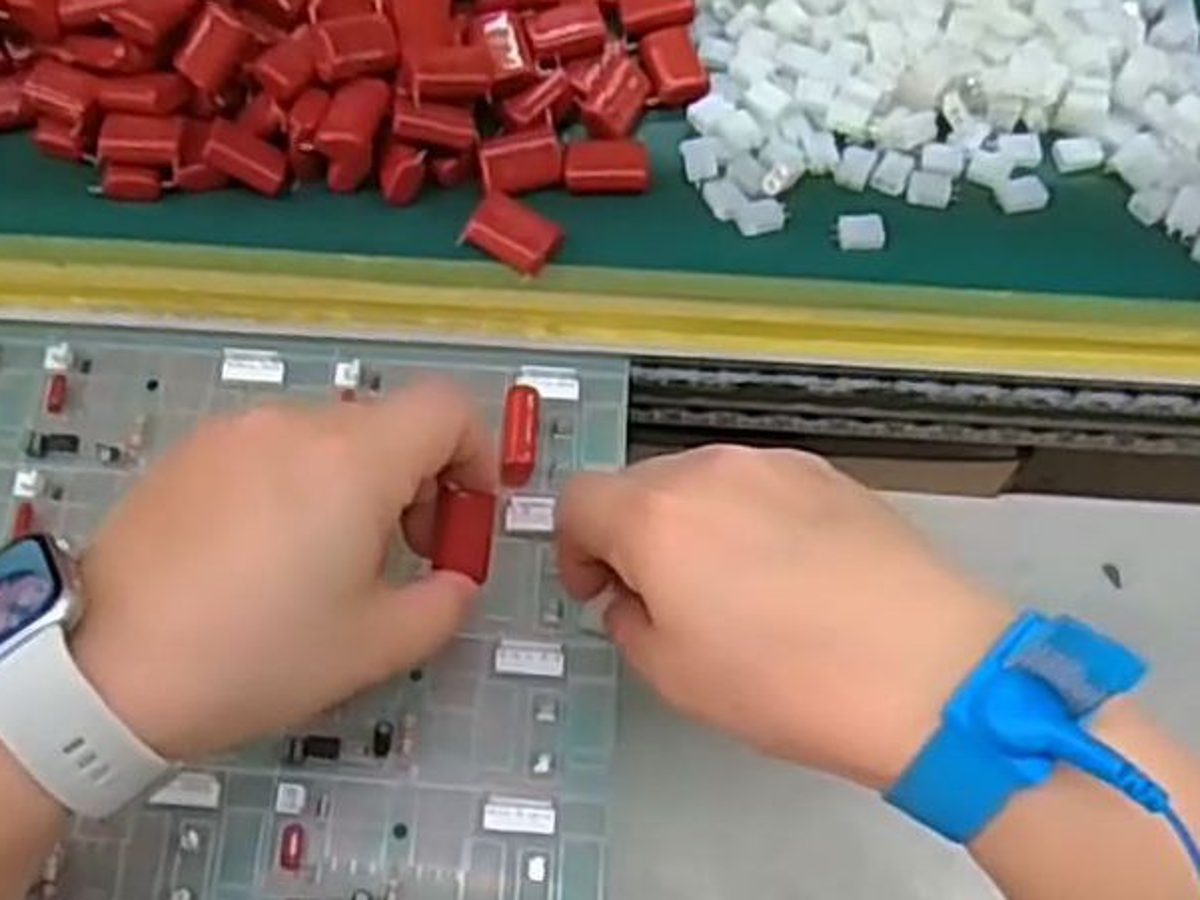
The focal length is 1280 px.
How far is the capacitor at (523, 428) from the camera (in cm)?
39.6
